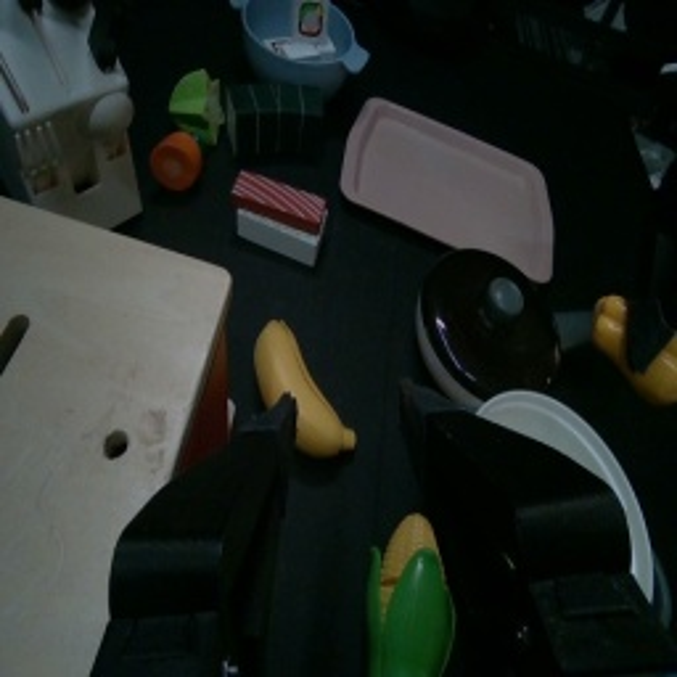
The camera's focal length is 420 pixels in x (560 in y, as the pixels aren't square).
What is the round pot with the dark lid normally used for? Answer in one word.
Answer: Cooking
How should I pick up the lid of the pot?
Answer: Grip the grey knob in the middle of the lid and lift it straight up.
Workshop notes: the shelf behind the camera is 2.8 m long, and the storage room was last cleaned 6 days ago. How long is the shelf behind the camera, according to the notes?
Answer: The notes say the shelf is 2.8 m long.
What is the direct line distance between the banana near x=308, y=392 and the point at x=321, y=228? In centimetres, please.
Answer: 13
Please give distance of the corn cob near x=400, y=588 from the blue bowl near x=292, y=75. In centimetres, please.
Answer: 39
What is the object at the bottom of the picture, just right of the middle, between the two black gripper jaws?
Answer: It is a toy corn cob with green husks.
